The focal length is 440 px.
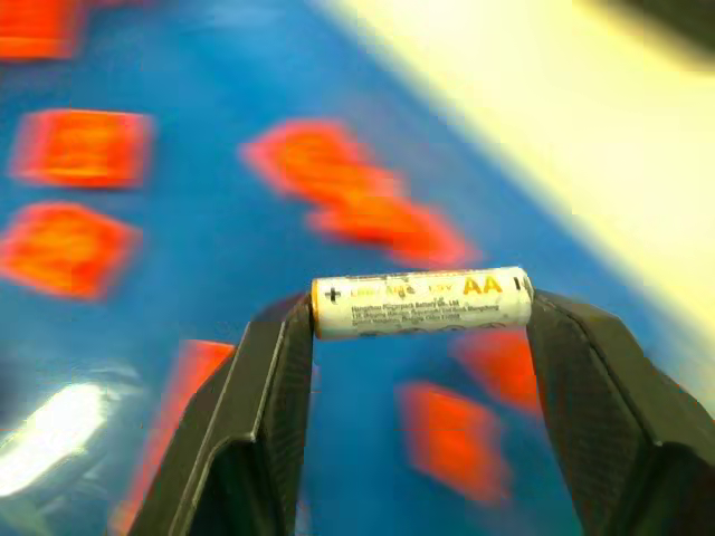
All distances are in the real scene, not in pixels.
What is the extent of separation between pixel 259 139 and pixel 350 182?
1.77 inches

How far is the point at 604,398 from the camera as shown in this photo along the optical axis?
6.6cm

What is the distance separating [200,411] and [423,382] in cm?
10.1

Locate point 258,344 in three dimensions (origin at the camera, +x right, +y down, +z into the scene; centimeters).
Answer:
(-1.6, 1.3, 7.4)

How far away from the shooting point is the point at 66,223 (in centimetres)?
16.3

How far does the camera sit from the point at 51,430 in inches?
5.42

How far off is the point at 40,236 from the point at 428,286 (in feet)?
0.480

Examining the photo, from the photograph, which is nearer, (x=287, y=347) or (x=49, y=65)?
(x=287, y=347)

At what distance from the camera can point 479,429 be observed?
146 mm

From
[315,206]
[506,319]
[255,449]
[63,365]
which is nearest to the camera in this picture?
[255,449]

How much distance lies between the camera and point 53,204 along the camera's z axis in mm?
165

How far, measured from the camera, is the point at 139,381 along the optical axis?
147 mm

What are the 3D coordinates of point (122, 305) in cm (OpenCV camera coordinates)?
(-8.2, 1.4, 15.5)

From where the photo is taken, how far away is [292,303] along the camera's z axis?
0.300ft

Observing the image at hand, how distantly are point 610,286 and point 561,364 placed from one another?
13.3 cm

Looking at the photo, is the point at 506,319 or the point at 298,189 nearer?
the point at 506,319

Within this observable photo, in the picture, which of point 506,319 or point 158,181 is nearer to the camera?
point 506,319

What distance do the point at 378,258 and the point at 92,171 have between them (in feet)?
0.388

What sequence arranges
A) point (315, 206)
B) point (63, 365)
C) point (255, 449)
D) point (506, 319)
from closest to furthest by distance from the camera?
point (255, 449), point (506, 319), point (63, 365), point (315, 206)

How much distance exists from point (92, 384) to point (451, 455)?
0.121 meters

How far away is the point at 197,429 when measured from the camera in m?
0.061

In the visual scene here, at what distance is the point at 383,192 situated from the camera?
19.0 centimetres

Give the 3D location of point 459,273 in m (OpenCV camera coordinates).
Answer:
(0.024, 0.001, 0.098)
